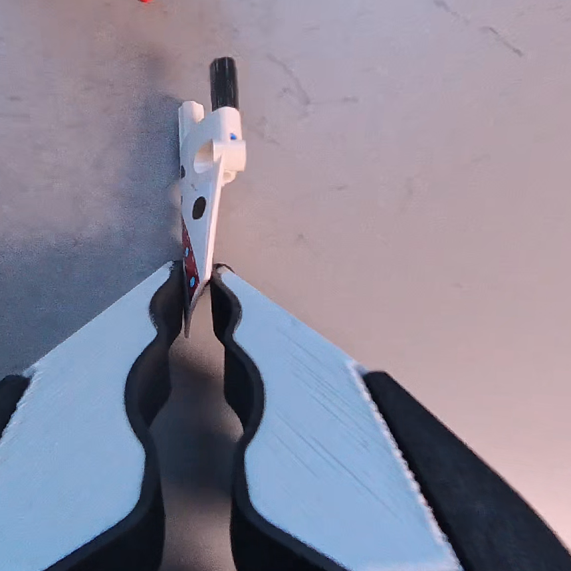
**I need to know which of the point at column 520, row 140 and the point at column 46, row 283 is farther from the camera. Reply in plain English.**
The point at column 520, row 140 is the farther one.

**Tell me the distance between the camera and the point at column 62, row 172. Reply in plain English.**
15.1 cm or so.

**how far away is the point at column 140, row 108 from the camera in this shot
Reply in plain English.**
16.0 cm.

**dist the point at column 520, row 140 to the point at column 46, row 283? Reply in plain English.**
15.2 cm or so.

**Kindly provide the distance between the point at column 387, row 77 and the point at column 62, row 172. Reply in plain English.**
roughly 10.5 cm

